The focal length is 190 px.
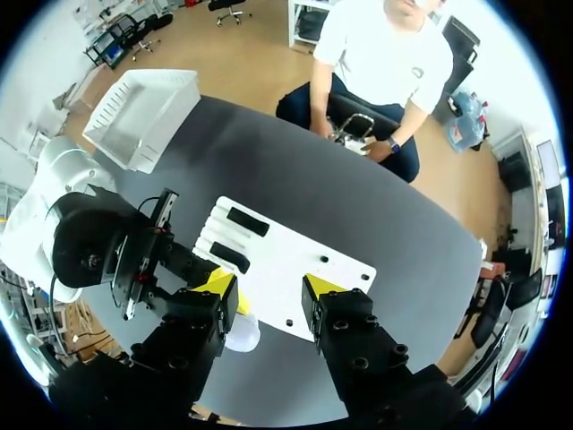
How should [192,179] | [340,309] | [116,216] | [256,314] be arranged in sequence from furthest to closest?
[192,179], [256,314], [116,216], [340,309]

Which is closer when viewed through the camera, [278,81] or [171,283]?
[171,283]

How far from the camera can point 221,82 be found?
126.4 centimetres

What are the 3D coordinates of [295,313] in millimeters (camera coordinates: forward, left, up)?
(273, -31, -169)

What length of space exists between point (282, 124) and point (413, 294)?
424 mm

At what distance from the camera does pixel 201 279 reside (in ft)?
0.387

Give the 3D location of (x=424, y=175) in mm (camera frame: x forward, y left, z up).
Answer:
(1069, -1100, 249)

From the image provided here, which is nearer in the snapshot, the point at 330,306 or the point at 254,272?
the point at 330,306

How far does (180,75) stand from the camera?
311 mm

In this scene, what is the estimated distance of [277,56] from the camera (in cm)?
131.0

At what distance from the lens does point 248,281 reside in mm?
286

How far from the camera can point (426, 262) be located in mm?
281

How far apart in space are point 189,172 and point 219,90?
4.259 feet

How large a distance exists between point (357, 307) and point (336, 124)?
82.6cm

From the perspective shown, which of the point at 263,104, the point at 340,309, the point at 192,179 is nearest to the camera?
the point at 340,309

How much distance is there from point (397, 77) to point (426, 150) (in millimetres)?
1004

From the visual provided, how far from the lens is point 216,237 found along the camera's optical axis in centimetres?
29.9

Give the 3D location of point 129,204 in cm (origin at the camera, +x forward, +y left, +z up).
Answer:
(14.0, 13.8, 0.4)

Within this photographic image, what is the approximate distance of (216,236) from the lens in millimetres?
300

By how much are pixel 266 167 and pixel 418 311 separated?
0.424m

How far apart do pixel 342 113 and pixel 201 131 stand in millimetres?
535

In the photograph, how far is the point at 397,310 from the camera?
26.8 cm

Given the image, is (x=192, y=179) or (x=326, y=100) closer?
(x=192, y=179)
